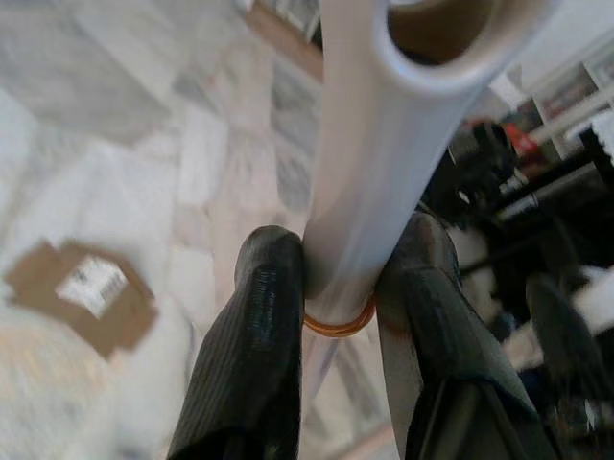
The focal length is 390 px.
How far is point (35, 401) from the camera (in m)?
0.598
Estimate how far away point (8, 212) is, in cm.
69.1
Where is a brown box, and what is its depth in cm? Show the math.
Pixel: (82, 285)
Opposite edges: (26, 254), (148, 328)
Apparent span = √((148 − 26)² + (328 − 254)²) = 143 px
Real span ≈ 24.4 cm
Depth = focal length × real span / apparent span = 390 × 24.4 / 143 = 66.5 cm
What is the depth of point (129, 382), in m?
0.682
